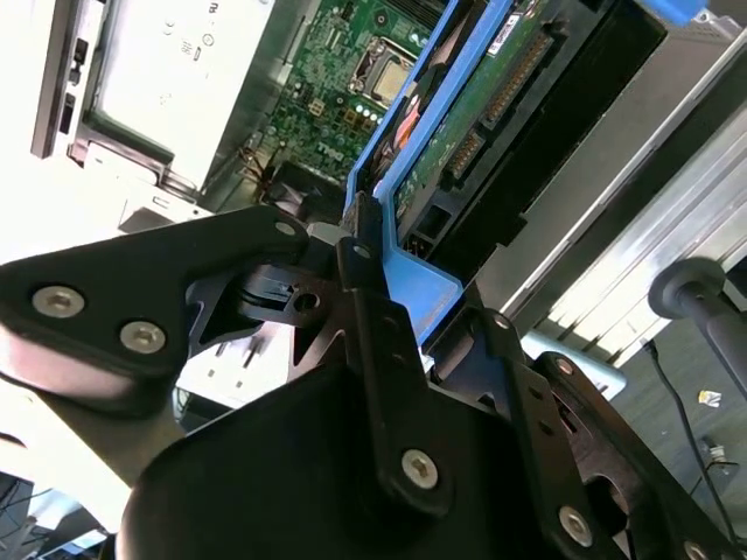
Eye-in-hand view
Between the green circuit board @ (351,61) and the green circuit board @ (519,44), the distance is 31 centimeters.
